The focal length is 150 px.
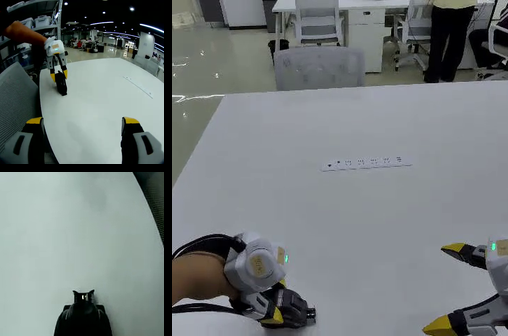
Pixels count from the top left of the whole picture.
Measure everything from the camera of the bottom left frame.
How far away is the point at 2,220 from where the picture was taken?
25.9 cm

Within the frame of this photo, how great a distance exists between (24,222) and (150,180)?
266 millimetres

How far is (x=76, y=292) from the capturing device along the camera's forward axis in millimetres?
181

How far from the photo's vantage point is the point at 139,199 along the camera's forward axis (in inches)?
9.94

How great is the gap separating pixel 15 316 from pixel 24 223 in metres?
0.15

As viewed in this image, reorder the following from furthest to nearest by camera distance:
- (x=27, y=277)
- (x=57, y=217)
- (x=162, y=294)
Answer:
(x=57, y=217) > (x=27, y=277) > (x=162, y=294)

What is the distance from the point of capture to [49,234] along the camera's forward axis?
23.2cm

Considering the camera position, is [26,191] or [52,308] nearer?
[52,308]

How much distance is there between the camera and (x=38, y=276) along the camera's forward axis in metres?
0.20

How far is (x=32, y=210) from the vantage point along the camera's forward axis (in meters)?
0.26

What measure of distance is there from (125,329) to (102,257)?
9.8 centimetres

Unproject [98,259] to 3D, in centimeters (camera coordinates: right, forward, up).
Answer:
(2.2, 20.6, -0.7)

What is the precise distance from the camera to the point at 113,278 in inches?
7.56

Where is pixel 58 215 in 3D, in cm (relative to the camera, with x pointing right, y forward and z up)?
(-3.9, 24.7, 6.3)

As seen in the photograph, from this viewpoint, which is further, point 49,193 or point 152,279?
point 49,193

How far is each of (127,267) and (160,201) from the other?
0.535ft

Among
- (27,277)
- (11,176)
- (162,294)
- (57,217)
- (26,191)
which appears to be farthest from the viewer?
(11,176)

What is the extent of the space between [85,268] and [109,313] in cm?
6.5

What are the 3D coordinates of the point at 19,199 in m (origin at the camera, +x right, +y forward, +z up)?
(-0.127, 0.280, 0.111)

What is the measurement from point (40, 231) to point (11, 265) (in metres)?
0.07

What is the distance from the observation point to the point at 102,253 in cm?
20.9

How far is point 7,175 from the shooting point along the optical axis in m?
0.34
